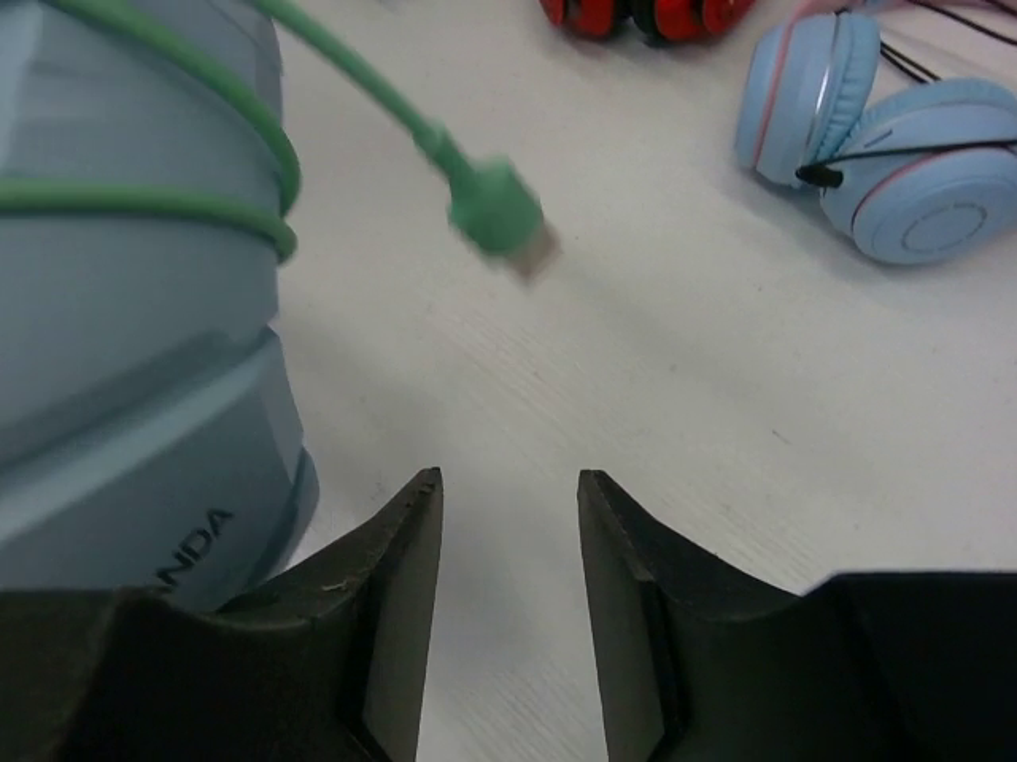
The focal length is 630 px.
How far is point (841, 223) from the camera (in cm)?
30.1
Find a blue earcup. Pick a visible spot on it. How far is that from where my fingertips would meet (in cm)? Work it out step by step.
Where the fingertips would meet: at (507, 483), depth: about 14.9 cm
Blue earcup: at (811, 80), depth: about 27.9 cm
Forward = object depth - fingertip depth = 27.9 - 14.9 = 13.0 cm
Right of the fingertips: about 13.5 cm
Down from the fingertips: about -16.1 cm
Straight-line distance = sqrt(forward^2 + right^2 + down^2) = sqrt(13.0^2 + 13.5^2 + (-16.1)^2) = 24.7 cm
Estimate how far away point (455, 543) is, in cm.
31.8
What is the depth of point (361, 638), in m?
0.07
